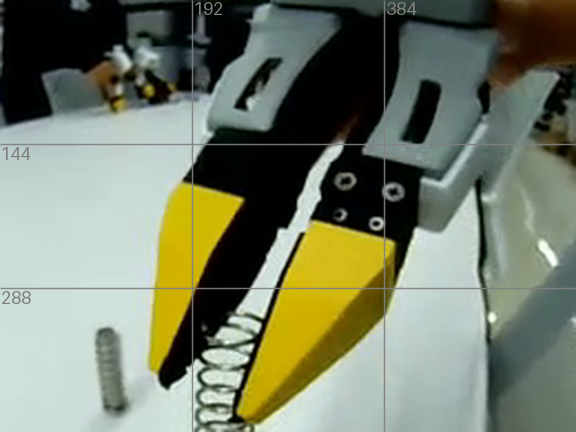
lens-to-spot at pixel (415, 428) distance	11 in
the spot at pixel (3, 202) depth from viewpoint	23 in
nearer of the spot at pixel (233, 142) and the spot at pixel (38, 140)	the spot at pixel (233, 142)
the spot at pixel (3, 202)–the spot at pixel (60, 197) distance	3 in
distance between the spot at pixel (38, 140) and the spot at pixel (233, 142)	40 in
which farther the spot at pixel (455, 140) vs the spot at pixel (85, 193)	the spot at pixel (85, 193)
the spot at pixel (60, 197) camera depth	24 in
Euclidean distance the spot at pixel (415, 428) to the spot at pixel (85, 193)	21 in
